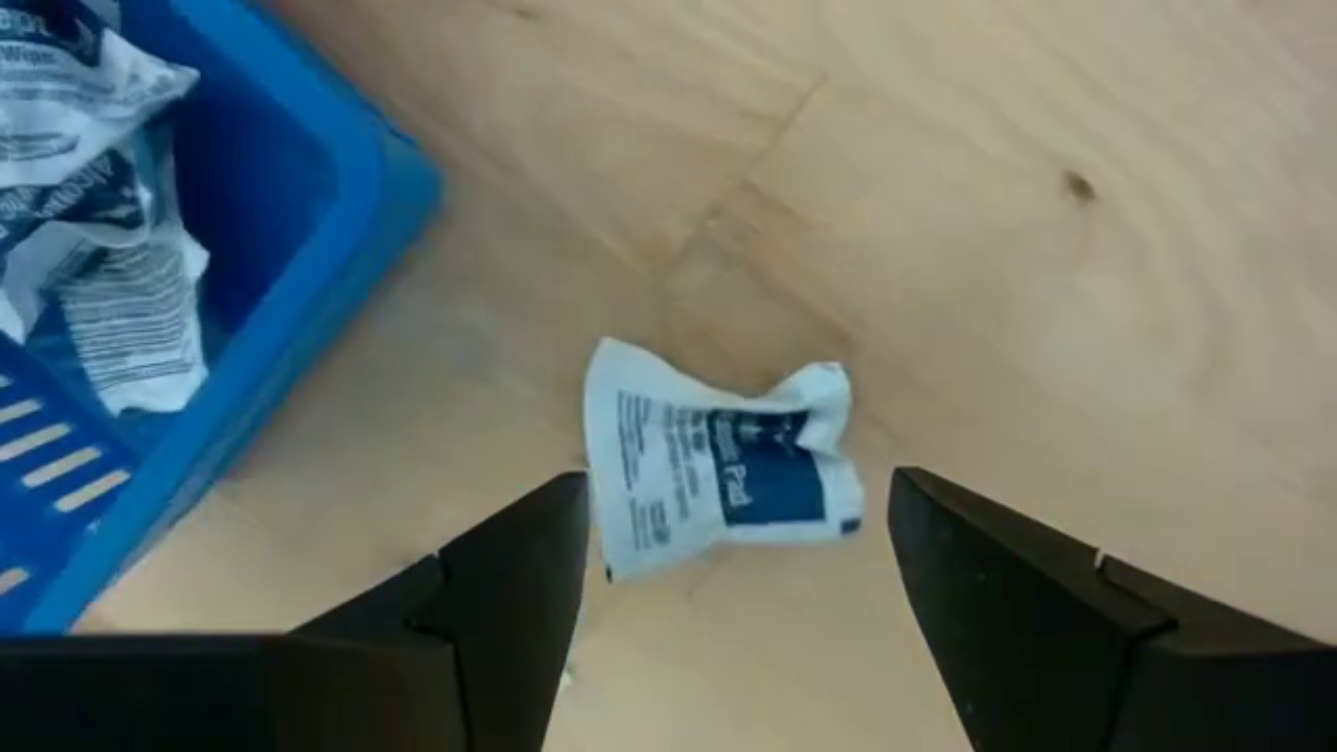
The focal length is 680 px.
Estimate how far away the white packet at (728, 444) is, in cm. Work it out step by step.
True span ≈ 4.9 cm
Edge pixels: (590, 461), (843, 431)
Span in pixels = √((843 − 590)² + (461 − 431)²) = 255 px
Distance = focal length × true span / span in pixels = 680 × 4.9 / 255 = 13.1 cm
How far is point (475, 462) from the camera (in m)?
0.136
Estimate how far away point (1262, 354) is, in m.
0.121
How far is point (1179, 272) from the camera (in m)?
0.119
